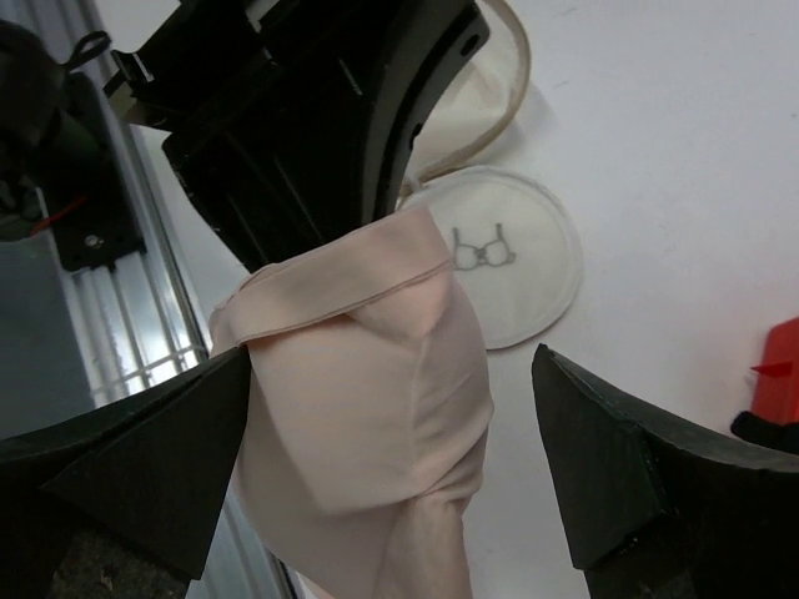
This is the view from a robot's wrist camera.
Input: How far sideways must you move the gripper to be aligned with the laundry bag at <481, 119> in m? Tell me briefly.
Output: Maybe 0.062 m to the right.
